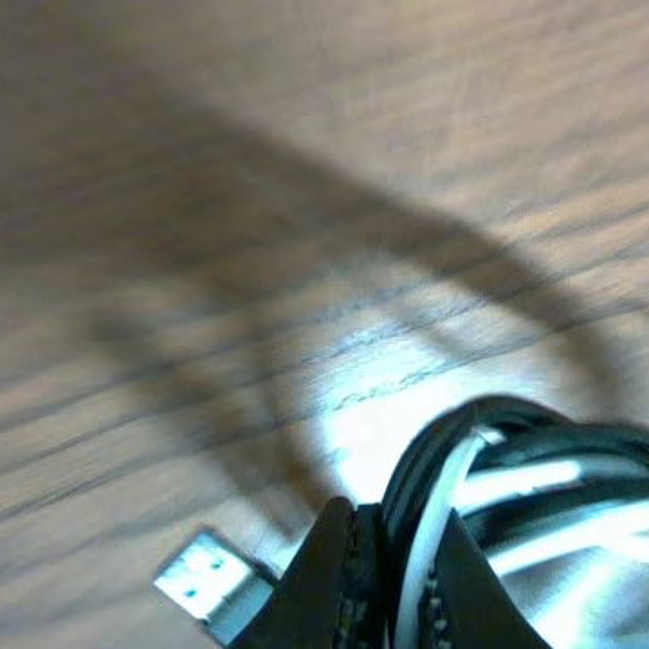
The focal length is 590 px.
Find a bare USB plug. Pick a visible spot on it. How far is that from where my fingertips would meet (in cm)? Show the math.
Where the fingertips would meet: at (385, 532), depth ≈ 9.5 cm
Bare USB plug: at (213, 579), depth ≈ 15.6 cm
Ahead = object depth - fingertip depth = 15.6 - 9.5 = 6.1 cm
Right of the fingertips ≈ -4.7 cm
Down from the fingertips ≈ 3.4 cm
Distance = √(ahead² + right² + down²) = √(6.1² + (-4.7)² + 3.4²) = 8.4 cm
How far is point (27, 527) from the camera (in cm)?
14.1
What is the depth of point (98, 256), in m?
0.13
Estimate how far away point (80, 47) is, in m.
0.12
